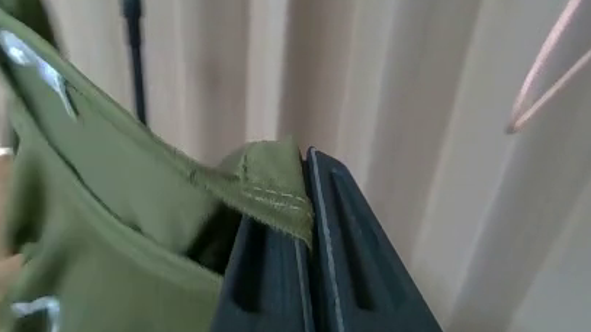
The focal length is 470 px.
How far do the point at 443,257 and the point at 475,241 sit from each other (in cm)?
7.3

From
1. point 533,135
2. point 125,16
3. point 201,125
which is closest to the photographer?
point 533,135

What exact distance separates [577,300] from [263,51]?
1.930 ft

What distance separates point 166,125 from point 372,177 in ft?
1.499

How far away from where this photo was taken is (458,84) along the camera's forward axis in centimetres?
64.9

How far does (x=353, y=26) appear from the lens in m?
0.673

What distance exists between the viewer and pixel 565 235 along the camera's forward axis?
2.153ft

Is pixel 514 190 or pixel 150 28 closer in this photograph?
pixel 514 190

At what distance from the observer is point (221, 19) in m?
0.853

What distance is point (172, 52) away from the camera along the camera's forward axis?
34.69 inches

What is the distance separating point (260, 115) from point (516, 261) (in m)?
0.458

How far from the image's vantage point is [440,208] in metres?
0.738

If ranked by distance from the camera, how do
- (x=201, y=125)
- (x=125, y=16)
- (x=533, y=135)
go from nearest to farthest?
(x=533, y=135)
(x=125, y=16)
(x=201, y=125)

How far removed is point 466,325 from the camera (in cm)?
81.7

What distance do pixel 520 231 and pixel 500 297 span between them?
0.143 m

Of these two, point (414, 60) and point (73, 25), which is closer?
point (414, 60)

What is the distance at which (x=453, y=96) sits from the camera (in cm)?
66.1

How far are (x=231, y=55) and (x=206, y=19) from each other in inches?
3.08

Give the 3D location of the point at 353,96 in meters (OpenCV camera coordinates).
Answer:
(0.087, -0.105, 0.718)

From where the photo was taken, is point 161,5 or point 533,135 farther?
point 161,5

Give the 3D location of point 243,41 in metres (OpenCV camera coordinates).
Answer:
(-0.097, -0.232, 0.877)

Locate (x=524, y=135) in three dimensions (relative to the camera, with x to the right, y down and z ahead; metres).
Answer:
(0.285, -0.038, 0.600)

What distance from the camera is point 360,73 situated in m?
0.689
